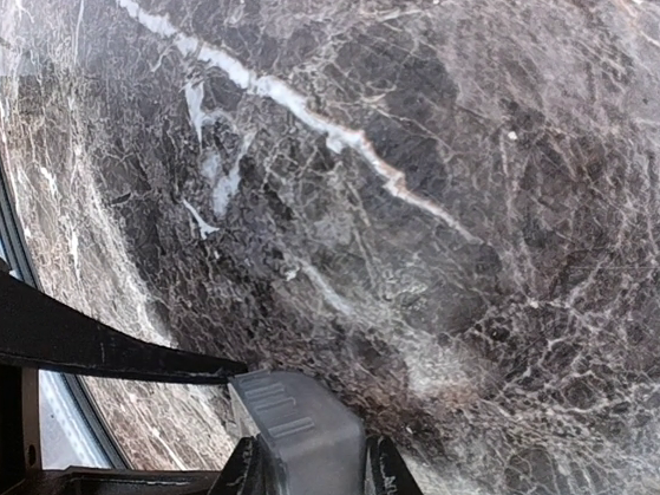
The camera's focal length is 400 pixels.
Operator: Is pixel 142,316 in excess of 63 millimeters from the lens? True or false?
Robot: true
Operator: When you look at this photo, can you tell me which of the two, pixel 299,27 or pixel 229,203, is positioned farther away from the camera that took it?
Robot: pixel 229,203
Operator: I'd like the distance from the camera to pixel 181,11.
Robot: 109 millimeters
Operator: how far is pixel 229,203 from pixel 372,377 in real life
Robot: 61 millimeters
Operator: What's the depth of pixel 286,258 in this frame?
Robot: 105 millimeters
